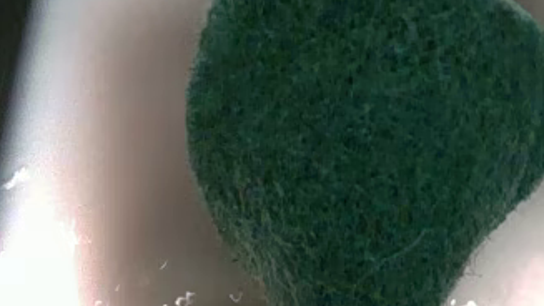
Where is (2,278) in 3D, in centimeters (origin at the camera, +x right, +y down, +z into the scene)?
(-4.9, 2.3, 10.8)

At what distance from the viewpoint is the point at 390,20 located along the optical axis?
69 millimetres

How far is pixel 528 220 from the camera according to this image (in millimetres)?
103

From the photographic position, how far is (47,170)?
0.104 m

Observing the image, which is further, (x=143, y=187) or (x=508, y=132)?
(x=143, y=187)

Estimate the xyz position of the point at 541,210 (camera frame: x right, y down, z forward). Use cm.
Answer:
(5.4, 1.2, 10.3)

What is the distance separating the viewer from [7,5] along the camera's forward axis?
3.46 inches

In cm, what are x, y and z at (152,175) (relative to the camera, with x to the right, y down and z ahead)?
(-2.2, 0.4, 10.4)

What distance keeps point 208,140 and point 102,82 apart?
0.034 meters

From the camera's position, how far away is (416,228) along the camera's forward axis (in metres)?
0.069

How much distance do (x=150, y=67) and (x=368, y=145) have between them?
0.156 feet

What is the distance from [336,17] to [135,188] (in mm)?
53

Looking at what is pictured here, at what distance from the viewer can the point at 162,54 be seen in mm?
99

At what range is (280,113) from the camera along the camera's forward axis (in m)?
0.072

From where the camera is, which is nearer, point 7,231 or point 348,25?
point 348,25

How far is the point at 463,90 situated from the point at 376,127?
0.042 ft

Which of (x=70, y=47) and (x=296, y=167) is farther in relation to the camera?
(x=70, y=47)

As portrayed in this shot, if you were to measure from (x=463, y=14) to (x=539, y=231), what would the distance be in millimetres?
57

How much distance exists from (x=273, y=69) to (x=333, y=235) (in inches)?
0.92

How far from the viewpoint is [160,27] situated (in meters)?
0.098

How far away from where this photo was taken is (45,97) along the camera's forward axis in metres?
0.101
